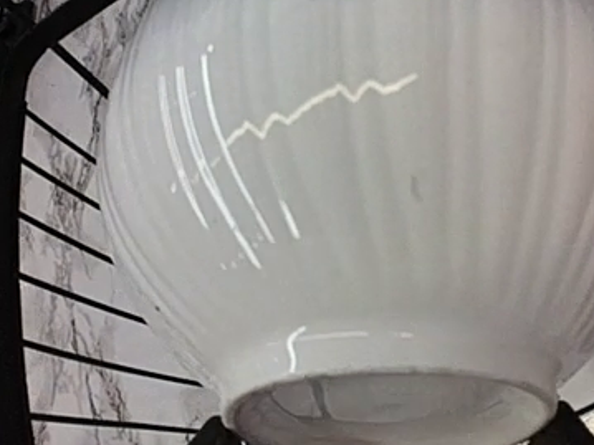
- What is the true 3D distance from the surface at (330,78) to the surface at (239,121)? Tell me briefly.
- It's about 0.5 in.
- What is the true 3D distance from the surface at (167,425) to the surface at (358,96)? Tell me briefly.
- It's about 11.4 in.
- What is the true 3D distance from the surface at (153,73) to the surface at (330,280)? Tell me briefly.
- It's about 1.6 in.
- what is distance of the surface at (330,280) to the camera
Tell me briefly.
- I'd say 2.8 in.
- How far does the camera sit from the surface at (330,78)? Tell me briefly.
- It's about 2.7 in away.
